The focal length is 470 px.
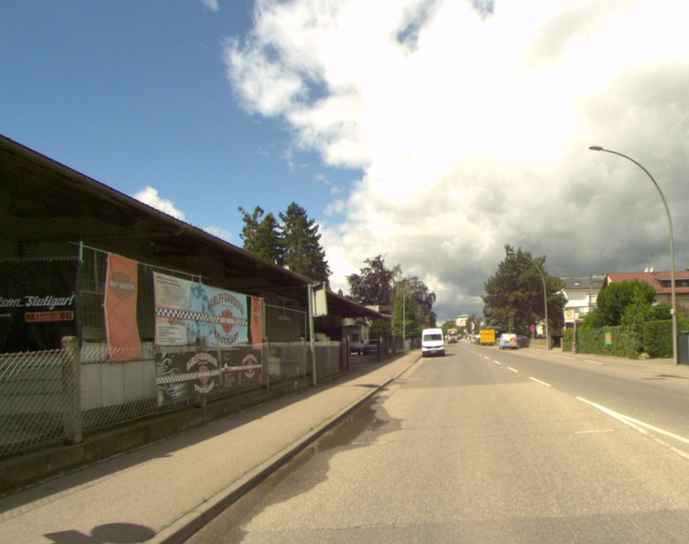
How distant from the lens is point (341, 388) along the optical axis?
1560cm

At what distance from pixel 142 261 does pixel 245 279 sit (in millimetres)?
5651

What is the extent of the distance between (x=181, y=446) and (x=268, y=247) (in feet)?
208

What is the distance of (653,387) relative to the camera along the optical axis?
39.0 ft

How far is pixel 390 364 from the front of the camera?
29.2 metres

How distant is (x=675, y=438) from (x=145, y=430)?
859 cm

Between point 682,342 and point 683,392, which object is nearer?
point 683,392

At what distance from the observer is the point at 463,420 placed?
8.90m

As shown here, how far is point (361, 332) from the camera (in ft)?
147

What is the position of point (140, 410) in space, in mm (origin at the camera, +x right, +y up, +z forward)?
(-3515, -2557, 9200)

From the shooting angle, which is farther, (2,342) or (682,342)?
(682,342)

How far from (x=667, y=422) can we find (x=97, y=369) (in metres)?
9.62

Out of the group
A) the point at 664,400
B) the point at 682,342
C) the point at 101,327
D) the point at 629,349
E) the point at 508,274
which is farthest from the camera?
the point at 508,274

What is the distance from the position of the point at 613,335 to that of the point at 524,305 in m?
33.8

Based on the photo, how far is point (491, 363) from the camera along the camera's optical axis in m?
25.8

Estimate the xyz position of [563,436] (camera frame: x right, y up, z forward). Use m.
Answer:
(3.49, -2.61, 6.64)

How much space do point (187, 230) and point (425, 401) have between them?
23.3ft

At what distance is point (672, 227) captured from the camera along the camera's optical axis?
1830cm

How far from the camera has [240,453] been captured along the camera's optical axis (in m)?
7.03

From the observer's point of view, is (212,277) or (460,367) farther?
(460,367)

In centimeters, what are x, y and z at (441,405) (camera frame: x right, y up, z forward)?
(241, -331, 1106)

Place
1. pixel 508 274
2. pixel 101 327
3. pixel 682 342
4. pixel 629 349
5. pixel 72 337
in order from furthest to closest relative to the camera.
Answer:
pixel 508 274 → pixel 629 349 → pixel 682 342 → pixel 101 327 → pixel 72 337

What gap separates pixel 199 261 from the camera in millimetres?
20403
